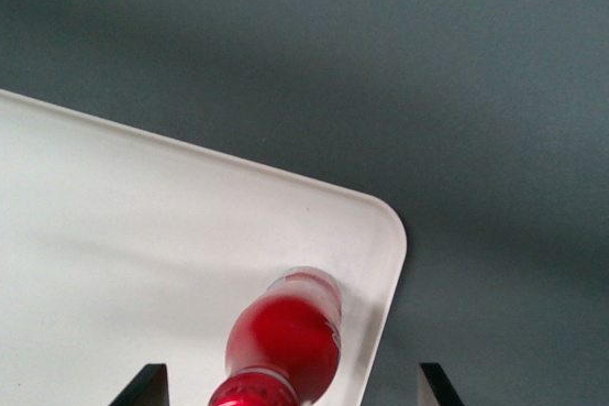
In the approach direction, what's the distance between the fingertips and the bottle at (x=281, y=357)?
0.013 m
